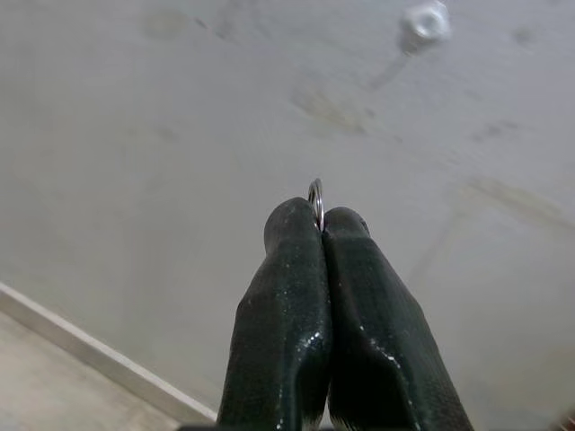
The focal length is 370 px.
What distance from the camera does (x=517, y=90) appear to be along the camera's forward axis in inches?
17.08

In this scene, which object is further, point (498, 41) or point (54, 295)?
point (54, 295)

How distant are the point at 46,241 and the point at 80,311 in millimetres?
175

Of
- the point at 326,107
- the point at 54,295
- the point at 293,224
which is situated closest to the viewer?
the point at 293,224

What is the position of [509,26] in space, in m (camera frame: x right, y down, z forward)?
(0.253, -0.209, 0.415)

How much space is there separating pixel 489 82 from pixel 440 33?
83 mm

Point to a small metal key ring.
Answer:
(314, 197)

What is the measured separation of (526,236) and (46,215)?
0.907 metres

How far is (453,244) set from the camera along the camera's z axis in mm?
518

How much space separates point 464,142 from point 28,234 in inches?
35.41

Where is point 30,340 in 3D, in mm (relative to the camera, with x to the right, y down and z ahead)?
(-665, 338, 944)

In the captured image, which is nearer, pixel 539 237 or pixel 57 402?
pixel 539 237

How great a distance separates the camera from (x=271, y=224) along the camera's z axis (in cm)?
8.7

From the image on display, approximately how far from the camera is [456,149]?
1.564 ft

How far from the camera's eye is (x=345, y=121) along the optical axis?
50.8 cm

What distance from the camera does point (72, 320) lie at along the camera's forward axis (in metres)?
0.858

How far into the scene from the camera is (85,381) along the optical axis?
0.904 metres

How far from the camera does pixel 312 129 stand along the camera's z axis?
1.725ft
